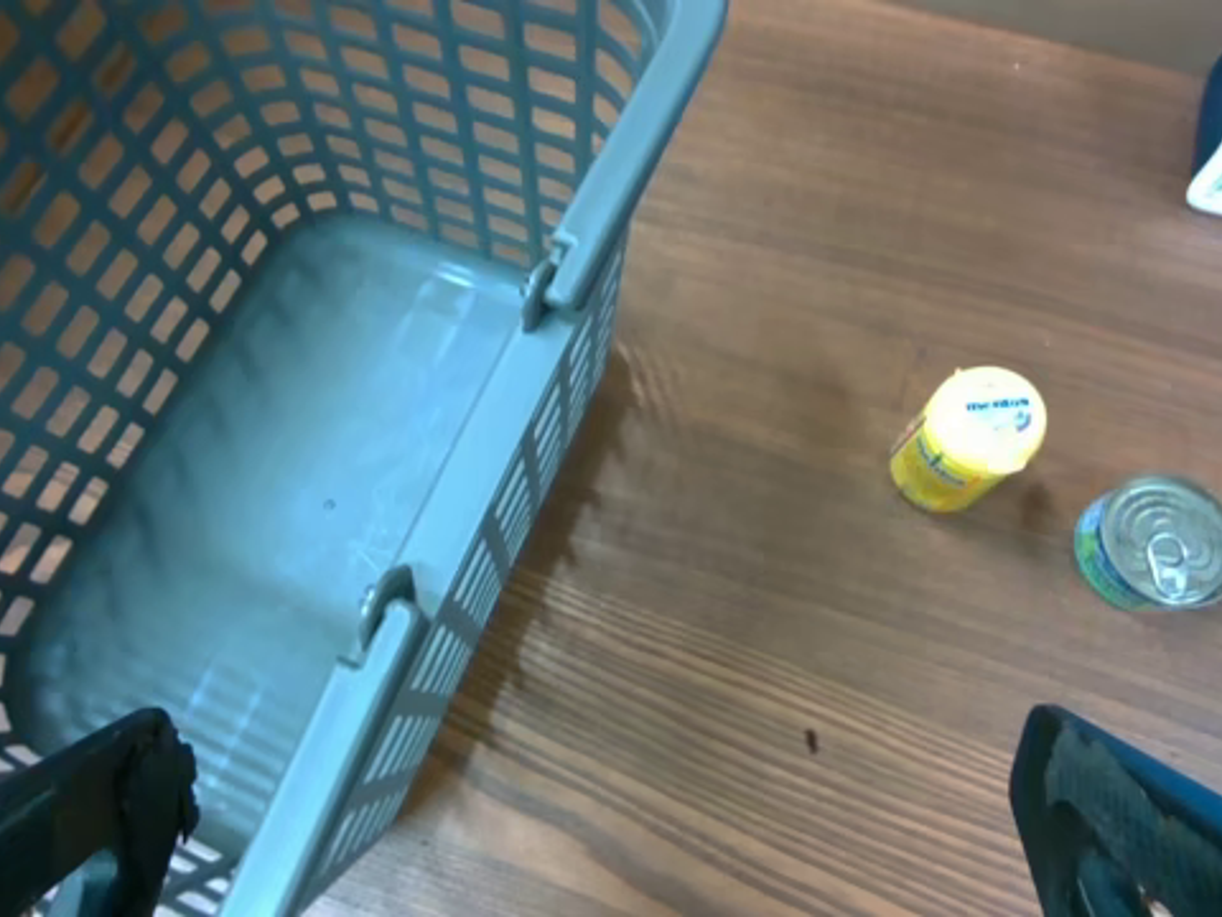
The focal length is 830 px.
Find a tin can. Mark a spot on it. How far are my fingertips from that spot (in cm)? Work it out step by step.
Where the fingertips would meet: pixel (594, 752), depth ~ 9.5 cm
Tin can: pixel (1157, 533), depth ~ 45.0 cm
Ahead = object depth - fingertip depth = 45.0 - 9.5 = 35.5 cm
Right of the fingertips ~ 30.6 cm
Down from the fingertips ~ 0.7 cm
Distance = sqrt(ahead**2 + right**2 + down**2) = sqrt(35.5**2 + 30.6**2 + 0.7**2) = 46.9 cm
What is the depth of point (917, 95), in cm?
59.9
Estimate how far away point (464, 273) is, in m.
0.520
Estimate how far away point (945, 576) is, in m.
0.479
